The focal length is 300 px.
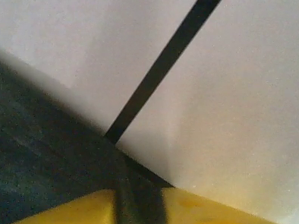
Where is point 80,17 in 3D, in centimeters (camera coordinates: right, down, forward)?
(-1.6, -2.2, 6.8)

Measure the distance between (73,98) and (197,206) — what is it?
4.3 centimetres

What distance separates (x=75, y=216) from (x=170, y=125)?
0.032 m

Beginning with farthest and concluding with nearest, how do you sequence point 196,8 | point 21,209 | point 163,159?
point 21,209, point 163,159, point 196,8

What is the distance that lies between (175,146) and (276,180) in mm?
27

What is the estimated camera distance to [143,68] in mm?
72

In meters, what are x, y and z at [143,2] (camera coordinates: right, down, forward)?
(-0.001, -0.023, 0.063)

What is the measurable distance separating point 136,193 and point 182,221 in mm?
21

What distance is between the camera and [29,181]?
4.14 inches

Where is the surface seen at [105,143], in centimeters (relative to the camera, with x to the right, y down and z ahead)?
(-1.3, 0.9, 8.9)

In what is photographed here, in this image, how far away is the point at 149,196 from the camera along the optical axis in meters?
0.088

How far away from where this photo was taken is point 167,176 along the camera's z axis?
89mm

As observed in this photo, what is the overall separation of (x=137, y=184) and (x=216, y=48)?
0.047 m

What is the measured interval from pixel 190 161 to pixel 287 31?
0.136 feet

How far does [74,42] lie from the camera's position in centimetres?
7.3

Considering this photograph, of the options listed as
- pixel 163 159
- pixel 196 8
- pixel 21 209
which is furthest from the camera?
pixel 21 209

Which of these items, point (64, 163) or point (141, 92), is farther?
point (64, 163)

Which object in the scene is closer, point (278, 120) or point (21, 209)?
point (278, 120)

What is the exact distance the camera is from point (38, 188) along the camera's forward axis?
0.348 ft

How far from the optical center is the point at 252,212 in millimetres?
88

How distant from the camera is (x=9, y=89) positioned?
0.087m

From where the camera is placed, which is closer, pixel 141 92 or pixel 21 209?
pixel 141 92

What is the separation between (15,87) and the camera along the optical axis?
86 mm
